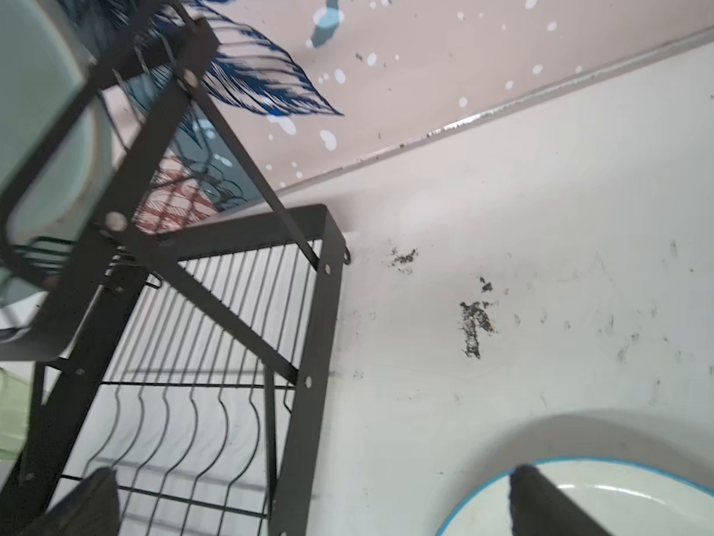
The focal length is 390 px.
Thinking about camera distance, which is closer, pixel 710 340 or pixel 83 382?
pixel 710 340

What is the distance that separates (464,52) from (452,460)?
0.375 m

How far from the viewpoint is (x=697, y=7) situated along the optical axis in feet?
1.352

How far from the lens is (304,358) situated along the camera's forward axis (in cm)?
29.9

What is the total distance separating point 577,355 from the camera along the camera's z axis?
11.75 inches

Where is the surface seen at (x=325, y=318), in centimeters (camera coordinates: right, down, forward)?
(-2.9, 4.0, 33.8)

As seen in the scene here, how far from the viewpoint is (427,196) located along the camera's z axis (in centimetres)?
42.2

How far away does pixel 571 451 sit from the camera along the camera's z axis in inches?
10.67

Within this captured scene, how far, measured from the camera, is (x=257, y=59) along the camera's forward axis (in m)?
0.421

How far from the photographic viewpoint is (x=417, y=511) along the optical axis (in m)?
0.281

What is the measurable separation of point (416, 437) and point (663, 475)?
0.142m

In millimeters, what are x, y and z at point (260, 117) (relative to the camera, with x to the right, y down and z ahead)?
(-121, -175, 473)

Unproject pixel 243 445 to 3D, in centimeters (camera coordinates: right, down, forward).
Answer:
(-10.0, 14.4, 33.5)

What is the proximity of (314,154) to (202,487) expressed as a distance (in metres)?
0.378

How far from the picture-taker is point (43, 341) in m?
0.132

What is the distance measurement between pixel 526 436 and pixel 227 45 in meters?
0.436

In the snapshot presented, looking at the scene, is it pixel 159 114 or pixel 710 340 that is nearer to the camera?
pixel 159 114

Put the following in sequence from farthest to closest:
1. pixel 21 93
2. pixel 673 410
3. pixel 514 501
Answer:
pixel 673 410 → pixel 21 93 → pixel 514 501

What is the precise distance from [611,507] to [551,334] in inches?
4.38

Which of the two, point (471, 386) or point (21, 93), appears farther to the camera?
point (471, 386)

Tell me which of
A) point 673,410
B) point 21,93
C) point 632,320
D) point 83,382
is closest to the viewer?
point 21,93

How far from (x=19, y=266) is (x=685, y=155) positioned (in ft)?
1.488

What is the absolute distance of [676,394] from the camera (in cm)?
26.9
